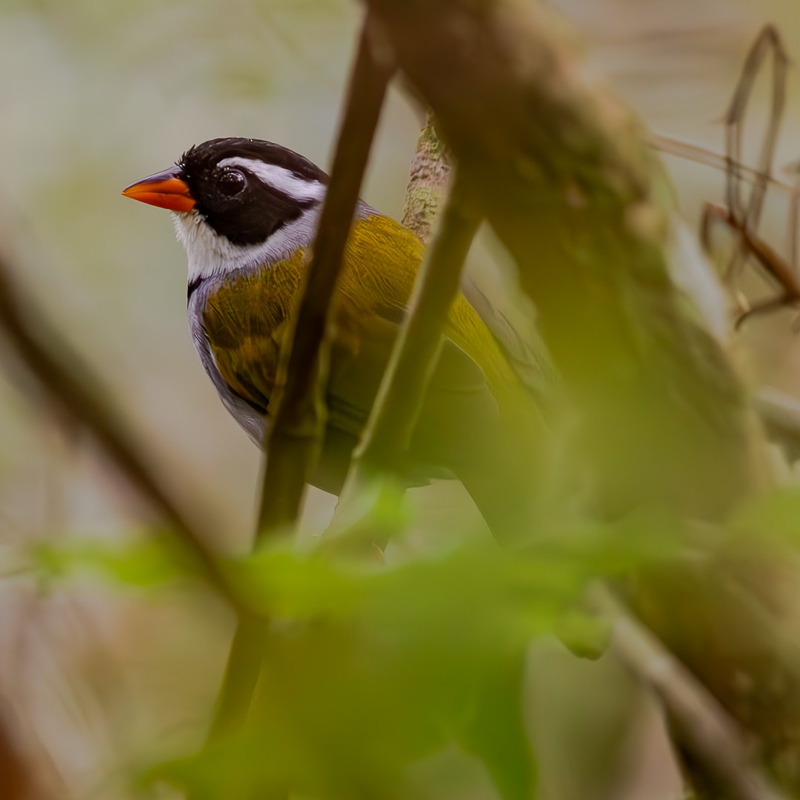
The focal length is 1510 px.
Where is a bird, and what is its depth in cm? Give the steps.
Location: (372, 298)
Endpoints: (158, 172), (529, 483)
Apparent span = √((529 − 158)² + (483 − 172)²) = 484 px
Real span ≈ 9.6 cm
Distance from the camera = focal length × real span ÷ apparent span = 1510 × 9.6 ÷ 484 = 30.0 cm
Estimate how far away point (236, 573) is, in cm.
15.1
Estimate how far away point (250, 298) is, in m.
0.304
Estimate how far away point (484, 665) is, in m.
0.154
